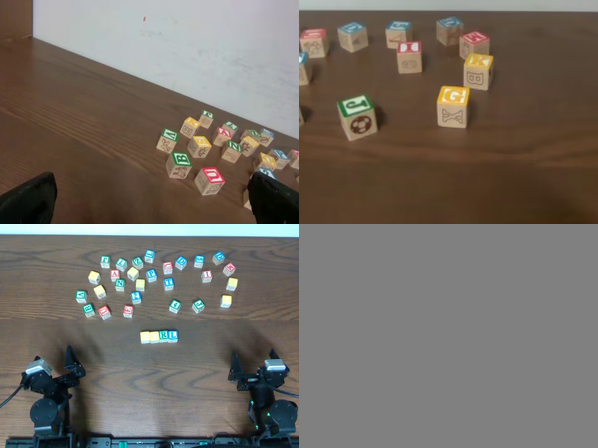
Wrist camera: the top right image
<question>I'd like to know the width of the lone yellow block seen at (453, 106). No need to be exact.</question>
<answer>I'd put it at 3 cm.</answer>
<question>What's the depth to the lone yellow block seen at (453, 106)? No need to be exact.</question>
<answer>About 35 cm from the camera.</answer>
